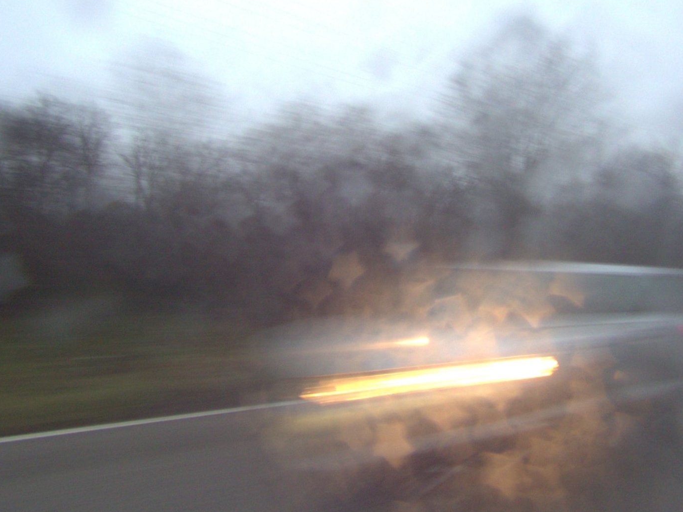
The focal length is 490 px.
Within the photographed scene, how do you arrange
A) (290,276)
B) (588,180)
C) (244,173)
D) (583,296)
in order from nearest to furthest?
(583,296) < (290,276) < (244,173) < (588,180)

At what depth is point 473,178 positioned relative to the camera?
15.1m

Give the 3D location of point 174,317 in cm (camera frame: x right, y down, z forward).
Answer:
(-299, 106, 875)

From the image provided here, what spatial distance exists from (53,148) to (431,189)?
28.8 ft

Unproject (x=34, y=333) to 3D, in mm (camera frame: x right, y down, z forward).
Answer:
(-4694, 1145, 7450)

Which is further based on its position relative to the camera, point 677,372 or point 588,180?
point 588,180

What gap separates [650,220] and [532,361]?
1749cm

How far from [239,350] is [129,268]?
2934 millimetres

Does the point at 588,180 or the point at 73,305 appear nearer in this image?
the point at 73,305

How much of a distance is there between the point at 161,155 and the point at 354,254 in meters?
4.48

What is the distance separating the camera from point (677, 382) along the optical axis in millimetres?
4305

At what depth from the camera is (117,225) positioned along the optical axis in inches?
351

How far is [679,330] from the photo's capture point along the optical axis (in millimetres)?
4380

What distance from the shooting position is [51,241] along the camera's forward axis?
27.3 feet

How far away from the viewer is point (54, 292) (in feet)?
27.5

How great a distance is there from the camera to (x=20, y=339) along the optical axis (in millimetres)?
7282

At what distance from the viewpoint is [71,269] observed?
33.3 feet

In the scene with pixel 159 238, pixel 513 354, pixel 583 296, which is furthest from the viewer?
pixel 159 238

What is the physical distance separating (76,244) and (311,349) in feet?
14.6

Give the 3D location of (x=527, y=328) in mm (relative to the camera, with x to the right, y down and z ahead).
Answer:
(1666, 623, 4360)

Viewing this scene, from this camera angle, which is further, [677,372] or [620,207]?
[620,207]

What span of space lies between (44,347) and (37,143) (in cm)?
334

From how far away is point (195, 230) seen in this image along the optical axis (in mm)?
9632
